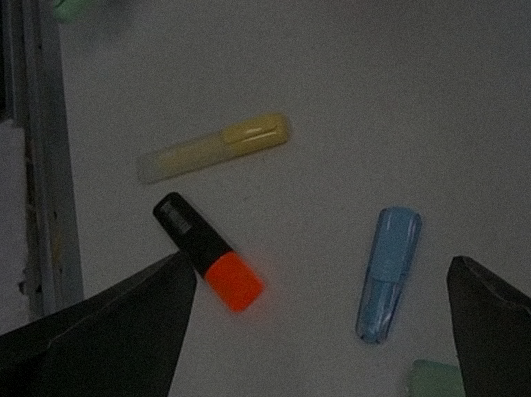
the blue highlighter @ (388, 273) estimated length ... 3 inches
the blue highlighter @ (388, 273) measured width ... 1 inch
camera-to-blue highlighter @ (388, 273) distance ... 13 inches
